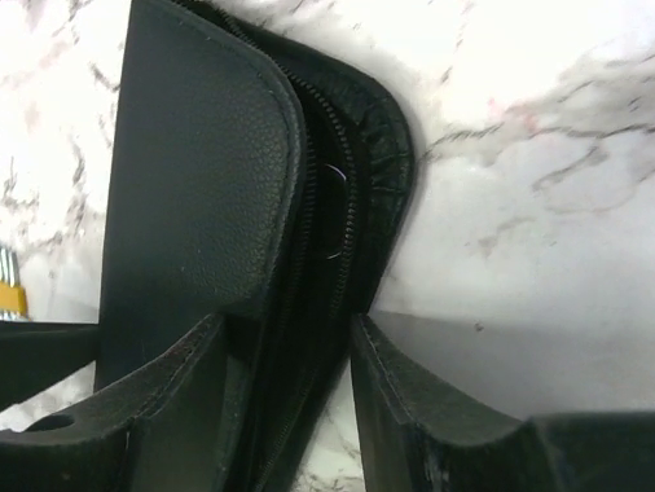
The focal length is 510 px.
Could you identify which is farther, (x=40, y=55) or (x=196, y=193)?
(x=40, y=55)

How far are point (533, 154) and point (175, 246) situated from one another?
0.358 feet

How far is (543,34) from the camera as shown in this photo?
0.108m

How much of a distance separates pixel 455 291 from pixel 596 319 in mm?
33

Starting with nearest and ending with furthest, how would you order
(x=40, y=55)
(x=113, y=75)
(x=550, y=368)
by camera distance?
(x=550, y=368) → (x=113, y=75) → (x=40, y=55)

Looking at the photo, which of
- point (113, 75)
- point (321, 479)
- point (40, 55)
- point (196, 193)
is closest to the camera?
point (196, 193)

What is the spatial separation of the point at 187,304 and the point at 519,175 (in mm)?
108

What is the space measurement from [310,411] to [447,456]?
4.84 inches

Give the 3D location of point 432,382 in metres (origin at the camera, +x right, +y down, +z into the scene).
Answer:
(0.019, 0.025, 0.091)

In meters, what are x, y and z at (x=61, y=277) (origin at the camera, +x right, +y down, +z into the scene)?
(-0.146, 0.017, 0.273)

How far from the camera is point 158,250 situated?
17.1cm

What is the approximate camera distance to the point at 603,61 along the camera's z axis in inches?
4.02

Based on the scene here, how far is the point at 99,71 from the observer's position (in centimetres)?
21.0

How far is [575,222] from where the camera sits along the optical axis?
11.1 centimetres

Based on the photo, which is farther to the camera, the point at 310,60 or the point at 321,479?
the point at 321,479

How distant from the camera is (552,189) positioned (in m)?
0.112

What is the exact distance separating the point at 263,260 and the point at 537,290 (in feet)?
0.225

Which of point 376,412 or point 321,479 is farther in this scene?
point 321,479

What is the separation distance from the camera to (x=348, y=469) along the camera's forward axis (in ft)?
0.552

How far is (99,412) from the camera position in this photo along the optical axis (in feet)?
0.252

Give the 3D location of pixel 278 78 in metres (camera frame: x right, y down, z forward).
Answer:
(-0.012, -0.041, 0.124)

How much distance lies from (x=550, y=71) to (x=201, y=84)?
3.45 inches

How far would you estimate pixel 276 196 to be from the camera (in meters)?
0.130
